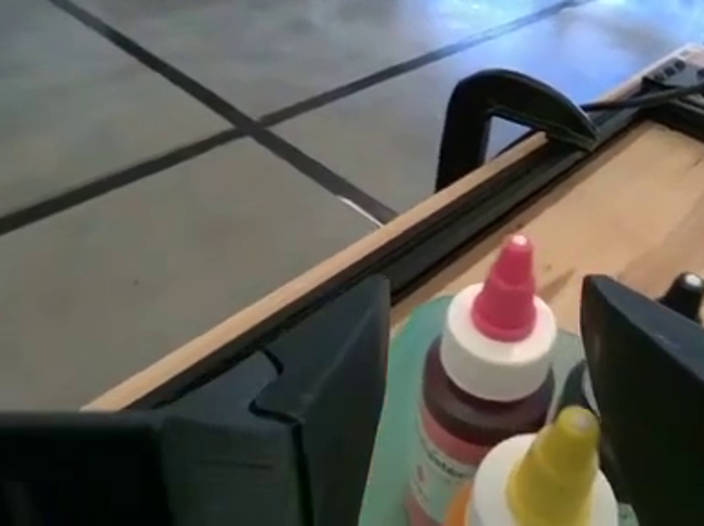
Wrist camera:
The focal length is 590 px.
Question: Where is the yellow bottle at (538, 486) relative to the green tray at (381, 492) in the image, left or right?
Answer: right

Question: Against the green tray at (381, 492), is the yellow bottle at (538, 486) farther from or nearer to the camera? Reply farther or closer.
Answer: closer

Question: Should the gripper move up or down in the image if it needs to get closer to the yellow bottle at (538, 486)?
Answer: down

